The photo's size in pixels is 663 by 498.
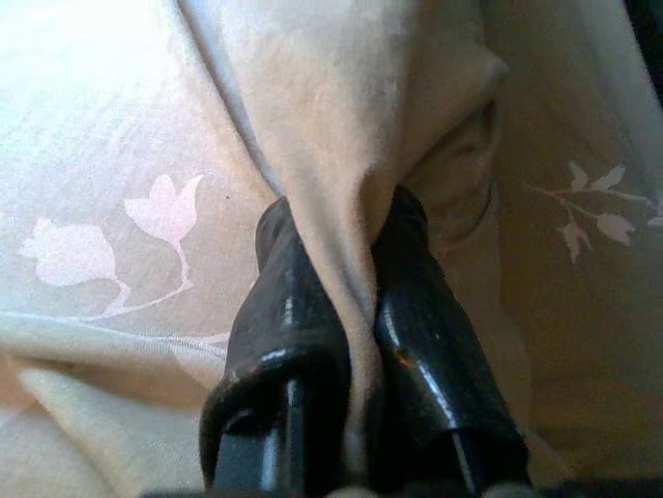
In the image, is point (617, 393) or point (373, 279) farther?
point (617, 393)

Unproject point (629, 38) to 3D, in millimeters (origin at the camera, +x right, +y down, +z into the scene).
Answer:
(237, -164, 329)

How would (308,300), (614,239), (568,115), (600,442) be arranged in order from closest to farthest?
(308,300), (600,442), (614,239), (568,115)

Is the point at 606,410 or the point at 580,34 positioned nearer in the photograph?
the point at 606,410

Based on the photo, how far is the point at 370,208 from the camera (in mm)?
63

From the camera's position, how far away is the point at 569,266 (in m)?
0.280

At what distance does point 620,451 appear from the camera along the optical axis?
0.779ft

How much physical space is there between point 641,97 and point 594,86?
0.109 feet

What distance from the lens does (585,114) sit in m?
0.316

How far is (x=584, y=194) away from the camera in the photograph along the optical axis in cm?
29.6

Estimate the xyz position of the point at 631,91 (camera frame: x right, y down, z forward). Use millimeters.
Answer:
(229, -117, 315)

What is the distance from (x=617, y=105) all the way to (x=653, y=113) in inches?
0.93

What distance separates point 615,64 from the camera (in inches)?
12.78

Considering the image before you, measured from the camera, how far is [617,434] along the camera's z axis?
241 mm

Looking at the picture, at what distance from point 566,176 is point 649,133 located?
0.226 ft

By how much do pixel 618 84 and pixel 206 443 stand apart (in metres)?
0.384

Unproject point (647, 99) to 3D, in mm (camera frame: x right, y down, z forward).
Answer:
(238, -110, 311)

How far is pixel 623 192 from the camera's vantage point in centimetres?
29.2

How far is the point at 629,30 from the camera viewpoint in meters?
0.331

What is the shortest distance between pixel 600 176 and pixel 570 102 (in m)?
0.066

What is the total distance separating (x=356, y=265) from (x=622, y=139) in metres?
0.334

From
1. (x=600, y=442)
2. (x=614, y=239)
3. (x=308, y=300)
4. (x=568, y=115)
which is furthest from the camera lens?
(x=568, y=115)

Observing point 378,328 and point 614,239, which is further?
point 614,239
